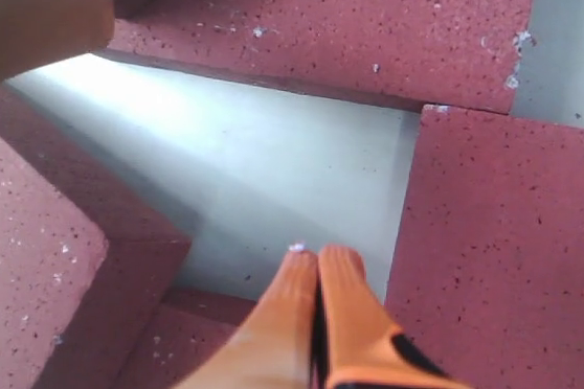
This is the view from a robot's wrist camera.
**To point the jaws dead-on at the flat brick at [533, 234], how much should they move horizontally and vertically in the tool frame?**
9.0 centimetres to the right, 3.7 centimetres down

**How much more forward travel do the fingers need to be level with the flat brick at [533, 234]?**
About 8.9 centimetres

